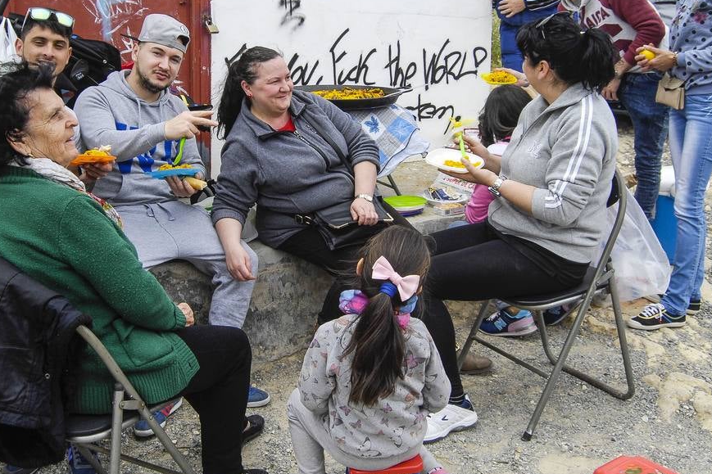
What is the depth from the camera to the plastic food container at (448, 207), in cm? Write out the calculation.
Edges: (427, 204), (464, 206)
Real size across the view ≈ 22.6 cm
Size in the image = √((464 − 427)² + (206 − 204)²) = 37 px
Focal length ≈ 790 px
Distance = focal length × real size ÷ size in the image = 790 × 22.6 ÷ 37 = 482.5 cm
